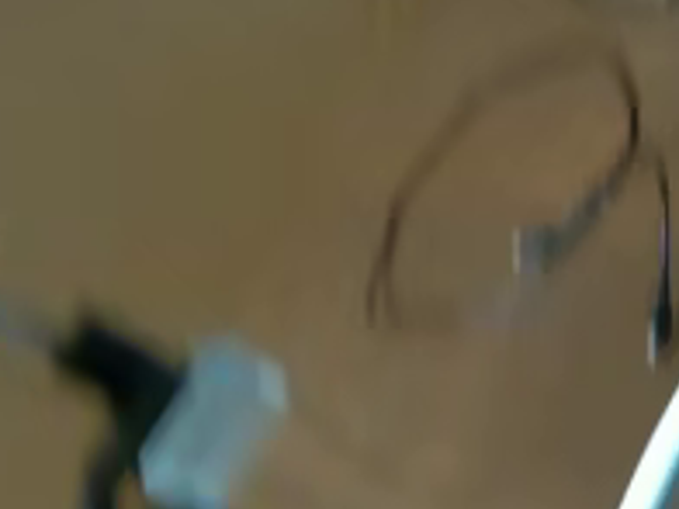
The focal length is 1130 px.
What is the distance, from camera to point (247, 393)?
0.312m

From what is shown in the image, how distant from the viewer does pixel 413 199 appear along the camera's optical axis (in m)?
0.890

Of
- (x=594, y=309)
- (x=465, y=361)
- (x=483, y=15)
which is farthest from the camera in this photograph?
(x=483, y=15)

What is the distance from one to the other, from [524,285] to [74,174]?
41.2 centimetres

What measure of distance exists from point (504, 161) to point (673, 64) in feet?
0.497

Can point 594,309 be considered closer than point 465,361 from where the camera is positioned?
Yes

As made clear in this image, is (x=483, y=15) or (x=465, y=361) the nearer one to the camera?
(x=465, y=361)

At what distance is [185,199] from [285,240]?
0.305ft

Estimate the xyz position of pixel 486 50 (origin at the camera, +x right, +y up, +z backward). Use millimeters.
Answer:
(121, 165, -906)

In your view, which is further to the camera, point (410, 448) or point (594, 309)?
point (410, 448)

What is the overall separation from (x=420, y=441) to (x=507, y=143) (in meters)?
0.230

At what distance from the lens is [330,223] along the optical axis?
979mm

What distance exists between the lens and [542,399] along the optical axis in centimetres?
67.1

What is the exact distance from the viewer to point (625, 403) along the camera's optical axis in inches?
24.15

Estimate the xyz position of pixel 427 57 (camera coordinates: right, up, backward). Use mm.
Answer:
(80, 170, -979)

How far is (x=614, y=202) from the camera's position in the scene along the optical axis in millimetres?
699

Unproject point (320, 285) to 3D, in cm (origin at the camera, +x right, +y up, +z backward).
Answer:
(-1.1, -2.6, -94.5)

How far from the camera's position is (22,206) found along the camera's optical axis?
0.950 meters

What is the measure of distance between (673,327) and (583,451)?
0.087 metres

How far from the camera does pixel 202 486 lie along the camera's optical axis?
1.010 ft

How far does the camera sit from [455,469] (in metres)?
0.705

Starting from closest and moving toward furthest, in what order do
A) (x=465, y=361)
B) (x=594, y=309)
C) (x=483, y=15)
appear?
1. (x=594, y=309)
2. (x=465, y=361)
3. (x=483, y=15)

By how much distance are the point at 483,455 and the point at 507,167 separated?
0.738ft
